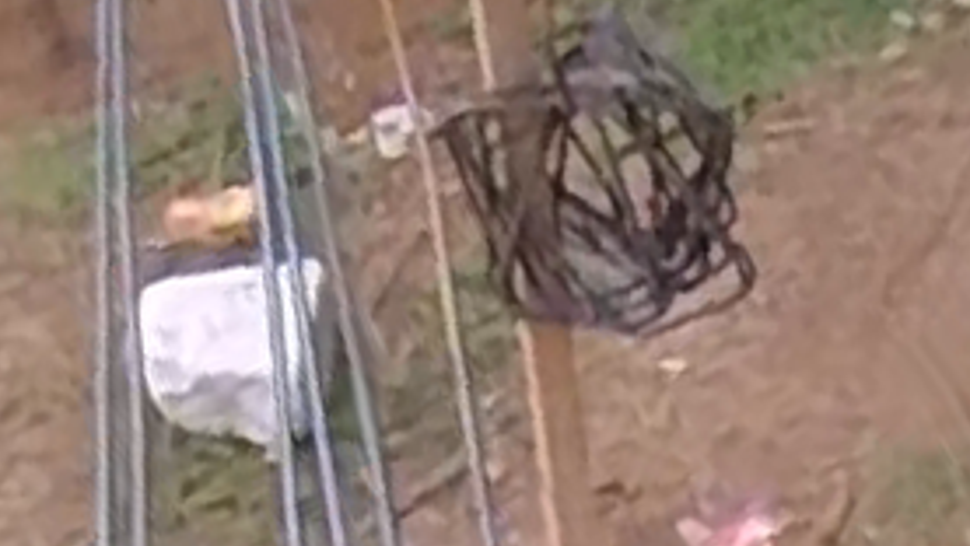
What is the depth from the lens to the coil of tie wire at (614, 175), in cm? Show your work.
Edges: (562, 31), (678, 327)
Real span parallel to the image plane: about 24.1 cm
Span in the image = sqrt((678 - 562)^2 + (327 - 31)^2) = 318 px
Focal length: about 2210 px
Depth = focal length * real span / span in the image = 2210 * 24.1 / 318 = 167.5 cm
